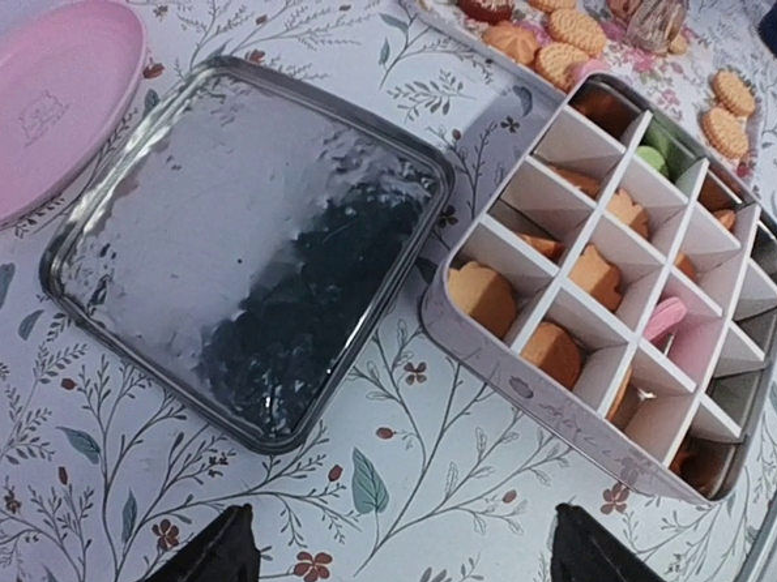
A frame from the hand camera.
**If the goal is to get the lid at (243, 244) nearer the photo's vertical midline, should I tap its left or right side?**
left

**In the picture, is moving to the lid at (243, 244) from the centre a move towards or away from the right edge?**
away from

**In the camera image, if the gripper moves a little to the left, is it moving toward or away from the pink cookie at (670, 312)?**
away from

